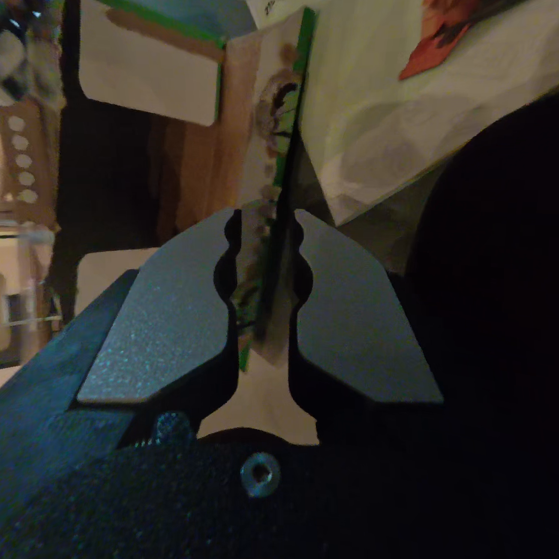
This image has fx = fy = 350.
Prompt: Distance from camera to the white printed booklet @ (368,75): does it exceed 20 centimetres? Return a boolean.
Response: False

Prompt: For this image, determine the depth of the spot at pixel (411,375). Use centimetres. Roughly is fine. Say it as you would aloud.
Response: Seven centimetres

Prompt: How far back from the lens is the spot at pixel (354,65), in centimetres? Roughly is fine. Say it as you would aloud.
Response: Fourteen centimetres

